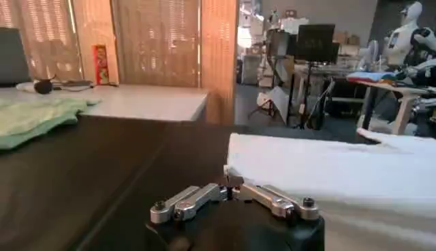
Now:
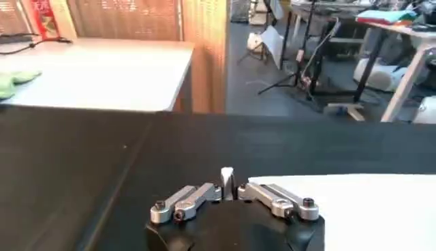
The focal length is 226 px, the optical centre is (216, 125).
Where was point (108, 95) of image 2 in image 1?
[148, 113]
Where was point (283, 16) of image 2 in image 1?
[287, 79]
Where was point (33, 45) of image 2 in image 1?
[93, 86]
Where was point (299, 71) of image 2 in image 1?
[302, 123]
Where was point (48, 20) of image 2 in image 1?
[103, 71]
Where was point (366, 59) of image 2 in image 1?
[364, 115]
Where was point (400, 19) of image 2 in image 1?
[382, 78]
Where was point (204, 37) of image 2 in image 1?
[216, 84]
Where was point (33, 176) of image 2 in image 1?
[109, 143]
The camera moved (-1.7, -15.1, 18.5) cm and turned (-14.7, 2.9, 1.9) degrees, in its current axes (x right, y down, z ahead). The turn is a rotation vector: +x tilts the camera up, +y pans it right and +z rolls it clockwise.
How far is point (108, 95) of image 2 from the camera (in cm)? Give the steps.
Match in image 1: (148, 113)
Lens distortion: small
Corrected for the turn = (148, 113) rotated by (14.7, -2.9, -1.9) degrees = (130, 55)
Disparity in y = 55 - 95 = -40 px
Pixels from centre = 55 - 125 = -70 px
Depth = (focal length × move down - pixels from centre × move ahead) / disparity = (226 × (-15.1) - (-70) × 18.5) / (-40) = (-3412.6 - (-1295)) / (-40) = -2117.6 / (-40) = 52.9 cm
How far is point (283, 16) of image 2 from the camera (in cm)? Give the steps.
Match in image 1: (287, 79)
Lens distortion: small
Corrected for the turn = (287, 79) rotated by (14.7, -2.9, -1.9) degrees = (278, 13)
Disparity in x = 278 - 283 = -5 px, too small to triangulate
Depth ≈ 353.0 cm
